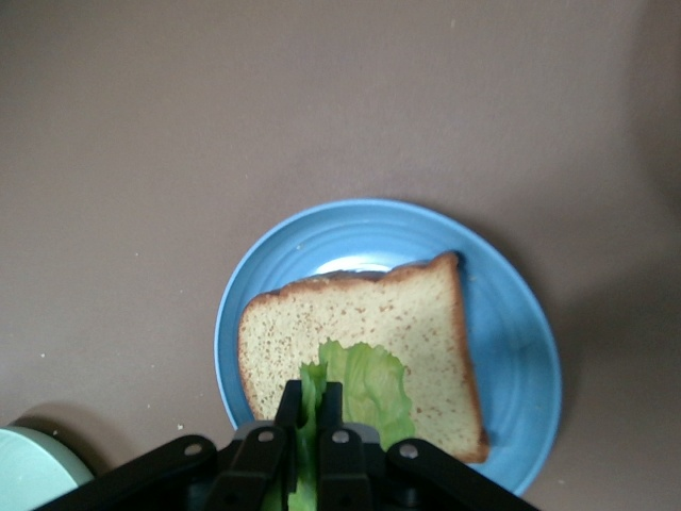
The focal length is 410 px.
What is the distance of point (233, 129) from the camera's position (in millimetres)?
270

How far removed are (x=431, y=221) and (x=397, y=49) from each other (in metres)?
0.100

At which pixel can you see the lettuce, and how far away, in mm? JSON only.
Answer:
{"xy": [356, 389], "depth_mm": 183}

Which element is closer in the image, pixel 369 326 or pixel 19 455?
pixel 369 326

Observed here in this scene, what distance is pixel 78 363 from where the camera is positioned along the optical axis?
1.158ft

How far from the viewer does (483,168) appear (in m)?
0.222

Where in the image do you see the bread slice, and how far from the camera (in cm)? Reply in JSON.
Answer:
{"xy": [360, 312], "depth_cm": 23.0}

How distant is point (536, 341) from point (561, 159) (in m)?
0.093

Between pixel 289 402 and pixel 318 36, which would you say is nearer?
pixel 289 402

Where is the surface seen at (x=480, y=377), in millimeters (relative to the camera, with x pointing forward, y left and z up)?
(227, -76, -67)

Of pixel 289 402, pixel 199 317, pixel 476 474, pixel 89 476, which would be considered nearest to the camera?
pixel 476 474

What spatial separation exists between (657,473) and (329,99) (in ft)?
0.890

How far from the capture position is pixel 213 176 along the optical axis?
28.0 cm

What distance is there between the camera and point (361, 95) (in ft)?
0.782

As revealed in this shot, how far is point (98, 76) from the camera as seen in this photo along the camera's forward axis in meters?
0.302

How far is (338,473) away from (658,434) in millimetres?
203

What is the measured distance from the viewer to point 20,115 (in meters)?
0.334

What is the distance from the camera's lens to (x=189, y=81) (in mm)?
276

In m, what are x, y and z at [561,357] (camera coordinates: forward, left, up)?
(0.222, -0.118, -0.054)
